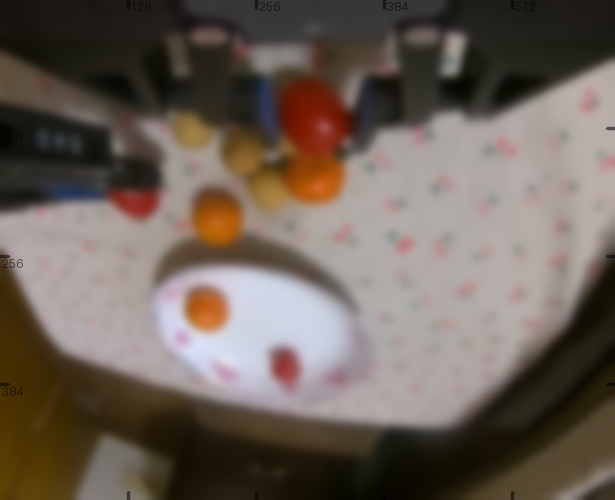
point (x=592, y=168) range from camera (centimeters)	17.1
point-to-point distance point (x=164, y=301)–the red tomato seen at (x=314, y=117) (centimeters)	20.4
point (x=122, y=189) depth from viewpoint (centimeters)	16.9
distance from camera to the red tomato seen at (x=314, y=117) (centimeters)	13.4
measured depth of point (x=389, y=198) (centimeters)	21.8
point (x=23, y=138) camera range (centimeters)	8.6
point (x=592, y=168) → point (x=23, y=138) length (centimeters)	28.6
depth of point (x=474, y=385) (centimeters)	33.3
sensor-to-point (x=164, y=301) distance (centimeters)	27.2
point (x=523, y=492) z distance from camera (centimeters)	25.1
